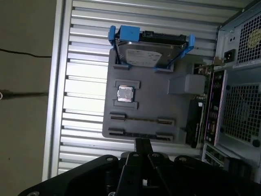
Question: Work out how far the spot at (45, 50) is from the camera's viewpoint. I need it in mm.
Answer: 1166 millimeters

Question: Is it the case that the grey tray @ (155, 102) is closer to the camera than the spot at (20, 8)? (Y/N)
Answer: Y

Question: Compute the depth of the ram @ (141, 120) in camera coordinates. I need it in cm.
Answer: 37.2 centimeters

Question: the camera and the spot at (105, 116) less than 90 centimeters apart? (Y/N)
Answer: Y

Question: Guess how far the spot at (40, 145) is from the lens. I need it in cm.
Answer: 119.4 centimeters

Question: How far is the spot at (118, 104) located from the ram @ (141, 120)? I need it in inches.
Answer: 2.5 inches

